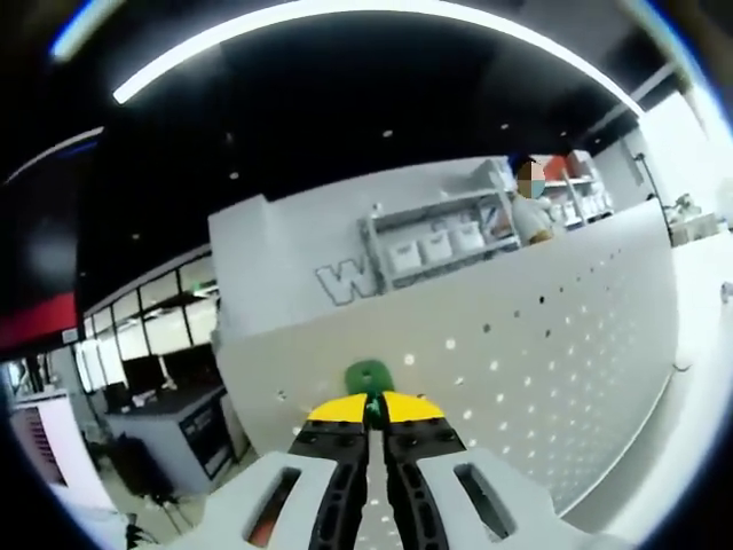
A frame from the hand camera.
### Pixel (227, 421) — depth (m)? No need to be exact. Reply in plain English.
Pixel (227, 421) appears at a camera distance of 1.6 meters.

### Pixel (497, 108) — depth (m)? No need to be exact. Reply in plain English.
Pixel (497, 108) appears at a camera distance of 1.9 meters.

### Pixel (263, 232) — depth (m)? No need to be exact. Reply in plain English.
Pixel (263, 232) appears at a camera distance of 2.3 meters.

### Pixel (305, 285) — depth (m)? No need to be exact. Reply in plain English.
Pixel (305, 285) appears at a camera distance of 2.5 meters.

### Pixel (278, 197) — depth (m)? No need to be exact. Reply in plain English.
Pixel (278, 197) appears at a camera distance of 2.6 meters.

